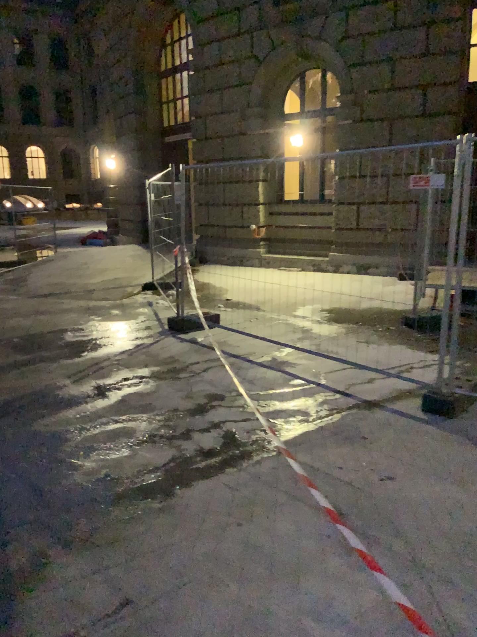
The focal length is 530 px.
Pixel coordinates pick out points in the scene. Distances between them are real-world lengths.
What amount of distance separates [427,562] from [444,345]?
76.6 inches

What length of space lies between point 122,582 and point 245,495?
84cm

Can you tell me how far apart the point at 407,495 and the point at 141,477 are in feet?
4.76

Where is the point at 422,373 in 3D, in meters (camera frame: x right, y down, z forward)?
(1.46, 0.49, 4.16)

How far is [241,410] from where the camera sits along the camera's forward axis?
3.95 m

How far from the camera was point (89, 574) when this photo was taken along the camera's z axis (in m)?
2.19

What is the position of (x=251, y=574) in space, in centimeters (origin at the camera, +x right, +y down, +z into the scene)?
(6, 109, 219)

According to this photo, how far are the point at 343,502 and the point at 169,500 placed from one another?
900 mm

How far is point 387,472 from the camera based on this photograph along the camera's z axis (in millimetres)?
3020

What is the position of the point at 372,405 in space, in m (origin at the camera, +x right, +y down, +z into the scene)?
(1.02, 0.71, 3.98)

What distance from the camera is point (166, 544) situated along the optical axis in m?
2.39

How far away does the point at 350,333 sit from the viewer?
473cm

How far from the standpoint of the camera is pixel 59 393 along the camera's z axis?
4285 mm

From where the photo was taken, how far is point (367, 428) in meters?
3.62

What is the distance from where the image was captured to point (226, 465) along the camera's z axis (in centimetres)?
313

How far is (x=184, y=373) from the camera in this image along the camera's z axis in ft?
15.4

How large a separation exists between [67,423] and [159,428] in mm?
661

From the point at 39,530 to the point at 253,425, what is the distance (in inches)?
62.8
